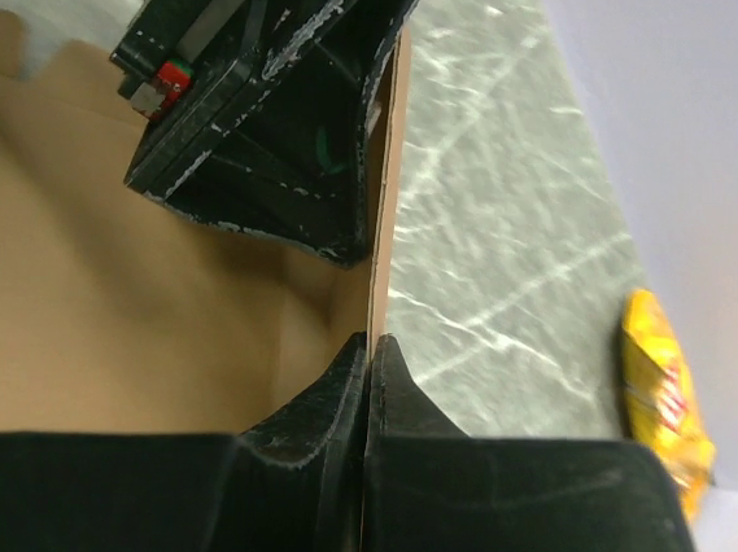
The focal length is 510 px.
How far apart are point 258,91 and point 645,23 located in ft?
1.61

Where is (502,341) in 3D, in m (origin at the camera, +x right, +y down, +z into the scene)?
(0.105, 0.052, 0.397)

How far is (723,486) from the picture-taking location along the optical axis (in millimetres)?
644

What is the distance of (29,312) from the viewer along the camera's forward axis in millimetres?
216

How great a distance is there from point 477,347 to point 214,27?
296mm

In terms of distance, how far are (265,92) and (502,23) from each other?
411 millimetres

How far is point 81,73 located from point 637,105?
0.49 metres

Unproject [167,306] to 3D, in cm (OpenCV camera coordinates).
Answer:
(-9.5, 1.4, 24.5)

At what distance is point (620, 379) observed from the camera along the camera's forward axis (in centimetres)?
51.1

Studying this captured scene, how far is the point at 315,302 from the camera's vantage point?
10.58 inches

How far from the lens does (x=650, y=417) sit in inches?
17.81

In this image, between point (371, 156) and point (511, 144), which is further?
point (511, 144)

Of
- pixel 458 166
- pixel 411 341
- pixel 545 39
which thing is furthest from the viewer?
pixel 545 39

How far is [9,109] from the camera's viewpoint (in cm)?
22.0

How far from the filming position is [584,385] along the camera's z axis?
1.525 feet

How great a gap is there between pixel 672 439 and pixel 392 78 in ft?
1.58

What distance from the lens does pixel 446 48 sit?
0.40 m

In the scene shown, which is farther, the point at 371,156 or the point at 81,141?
the point at 81,141

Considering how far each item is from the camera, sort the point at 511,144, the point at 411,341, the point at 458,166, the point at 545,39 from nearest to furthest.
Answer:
the point at 411,341
the point at 458,166
the point at 511,144
the point at 545,39

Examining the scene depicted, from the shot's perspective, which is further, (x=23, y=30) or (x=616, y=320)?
(x=616, y=320)

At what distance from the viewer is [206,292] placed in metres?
0.26

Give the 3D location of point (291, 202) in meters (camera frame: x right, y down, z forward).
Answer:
(-0.024, -0.023, 0.160)

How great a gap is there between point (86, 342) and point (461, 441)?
232mm
